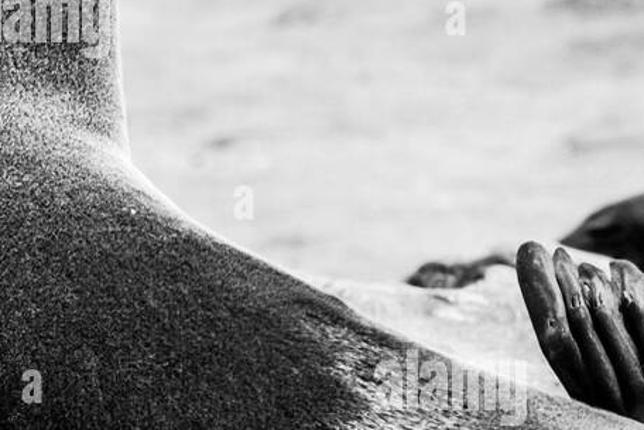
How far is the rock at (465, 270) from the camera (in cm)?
568.4
